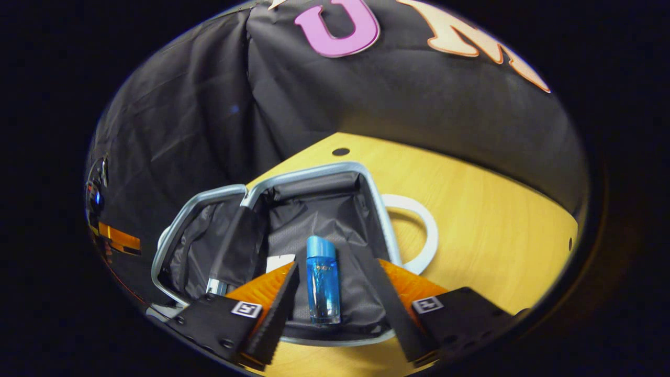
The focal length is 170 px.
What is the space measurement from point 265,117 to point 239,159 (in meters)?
0.25

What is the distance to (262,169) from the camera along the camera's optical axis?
2.480ft

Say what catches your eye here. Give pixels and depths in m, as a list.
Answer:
- blue bottle (321, 285): 0.164 m
- suitcase (314, 175): 0.300 m

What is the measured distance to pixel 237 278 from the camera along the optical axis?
0.543 feet

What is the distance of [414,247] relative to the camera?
0.22 m

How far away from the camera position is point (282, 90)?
0.51 metres

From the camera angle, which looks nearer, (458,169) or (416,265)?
(416,265)

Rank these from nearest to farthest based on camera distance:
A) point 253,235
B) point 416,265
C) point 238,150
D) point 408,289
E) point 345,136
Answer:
1. point 408,289
2. point 416,265
3. point 253,235
4. point 345,136
5. point 238,150

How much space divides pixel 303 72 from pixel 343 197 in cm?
48.6

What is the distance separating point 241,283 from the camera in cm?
16.5

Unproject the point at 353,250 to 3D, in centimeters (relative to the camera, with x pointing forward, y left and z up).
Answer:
(23.3, -2.8, -9.3)

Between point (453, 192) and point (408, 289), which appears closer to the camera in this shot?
point (408, 289)

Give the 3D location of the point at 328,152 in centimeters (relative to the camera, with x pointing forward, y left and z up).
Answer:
(49.9, 1.9, 14.6)

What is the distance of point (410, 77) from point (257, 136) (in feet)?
2.19

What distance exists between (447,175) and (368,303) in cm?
33.3

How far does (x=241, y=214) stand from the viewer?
0.24 m

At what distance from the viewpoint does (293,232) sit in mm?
275

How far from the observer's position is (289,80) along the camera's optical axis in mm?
456
